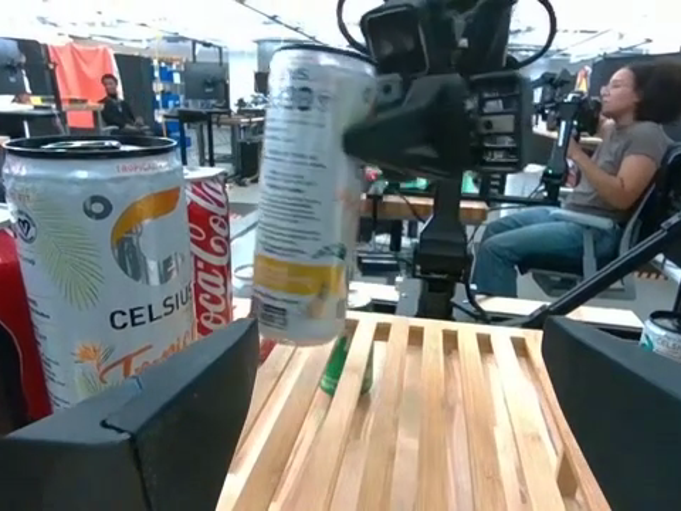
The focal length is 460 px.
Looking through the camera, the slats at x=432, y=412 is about 11 inches away.
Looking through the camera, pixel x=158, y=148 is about 6 inches away.
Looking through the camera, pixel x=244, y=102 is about 208 inches away.
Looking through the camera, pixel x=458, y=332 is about 15 inches away.
